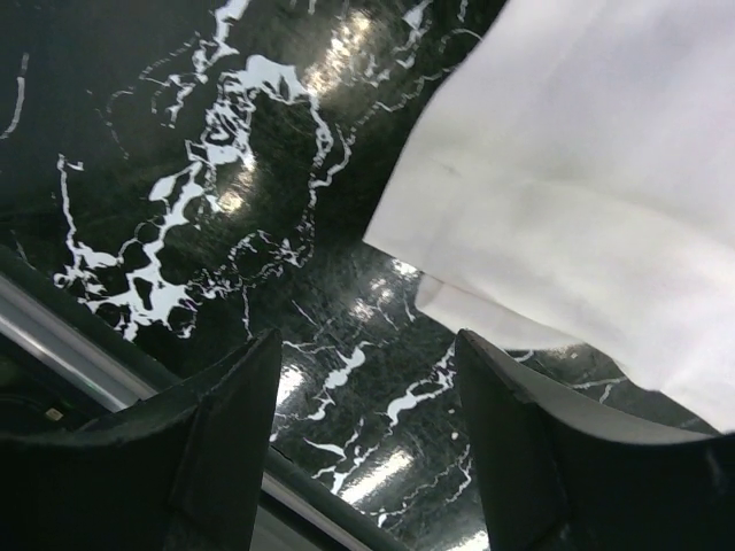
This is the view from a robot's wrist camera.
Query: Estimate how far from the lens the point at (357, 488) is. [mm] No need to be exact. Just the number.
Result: 248
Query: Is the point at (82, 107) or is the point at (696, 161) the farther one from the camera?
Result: point at (82, 107)
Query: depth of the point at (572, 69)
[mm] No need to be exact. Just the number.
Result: 149
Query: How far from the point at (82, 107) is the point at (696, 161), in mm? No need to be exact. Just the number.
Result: 234
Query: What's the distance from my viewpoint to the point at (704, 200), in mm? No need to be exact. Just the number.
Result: 159
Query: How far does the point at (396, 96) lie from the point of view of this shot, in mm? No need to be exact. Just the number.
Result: 161
